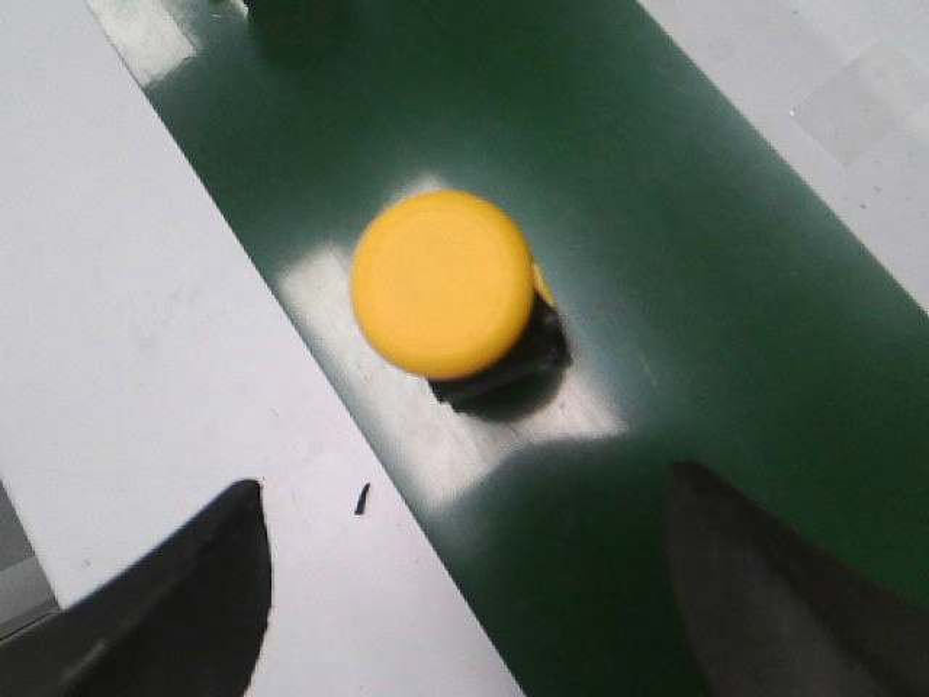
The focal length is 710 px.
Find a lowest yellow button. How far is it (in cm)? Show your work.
Location: (443, 294)
Edge pixels: (442, 192), (442, 379)
Size in pixels = 379 - 192 = 187 px
Actual size ≈ 3.1 cm
Distance from the camera = focal length * actual size / size in pixels = 710 * 3.1 / 187 = 11.8 cm
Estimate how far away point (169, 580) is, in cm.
8.2
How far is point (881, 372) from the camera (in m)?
0.192
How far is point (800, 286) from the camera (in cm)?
20.0
